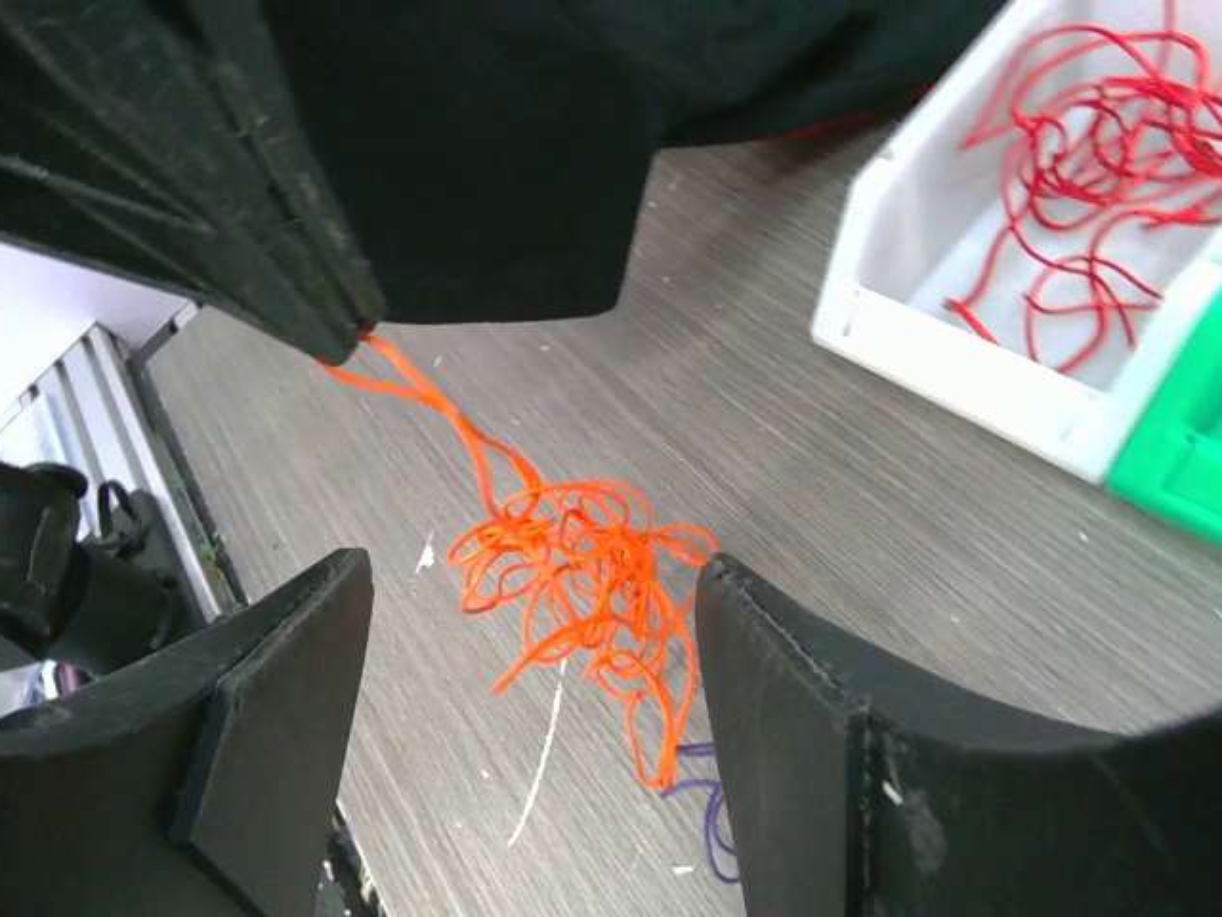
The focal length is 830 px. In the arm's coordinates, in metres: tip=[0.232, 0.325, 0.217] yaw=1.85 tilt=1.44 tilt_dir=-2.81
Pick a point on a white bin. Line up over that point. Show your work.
White bin: pixel (921, 224)
Spot straight below the gripper: (763, 779)
Error right in the picture ≈ 0.105 m
Error up in the picture ≈ 0.198 m
Picture right, in the arm's axes = (cos(yaw), sin(yaw)) = (cos(1.85), sin(1.85)) = (-0.276, 0.961)
Picture up, in the arm's axes = (-sin(yaw), cos(yaw)) = (-0.961, -0.276)
Move = error right · picture right + error up · picture up = 0.105 · (-0.276, 0.961) + 0.198 · (-0.961, -0.276) = (-0.219, 0.046) m
Goal = tip + move = (0.232, 0.325) + (-0.219, 0.046) = (0.013, 0.371) m
Length of the move = √((-0.219)² + 0.046²) = 0.224 m
Lined up before moving (within 0.02 m)? 0.224 ≥ 0.02, so no
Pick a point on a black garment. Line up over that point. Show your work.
Black garment: pixel (495, 109)
Spot straight below the gripper: (763, 779)
Error right in the picture ≈ -0.028 m
Error up in the picture ≈ 0.193 m
Picture right, in the arm's axes = (cos(yaw), sin(yaw)) = (cos(1.85), sin(1.85)) = (-0.276, 0.961)
Picture up, in the arm's axes = (-sin(yaw), cos(yaw)) = (-0.961, -0.276)
Move = error right · picture right + error up · picture up = -0.028 · (-0.276, 0.961) + 0.193 · (-0.961, -0.276) = (-0.178, -0.080) m
Goal = tip + move = (0.232, 0.325) + (-0.178, -0.080) = (0.054, 0.245) m
Length of the move = √((-0.178)² + (-0.080)²) = 0.195 m
Lined up before moving (within 0.02 m)? 0.195 ≥ 0.02, so no
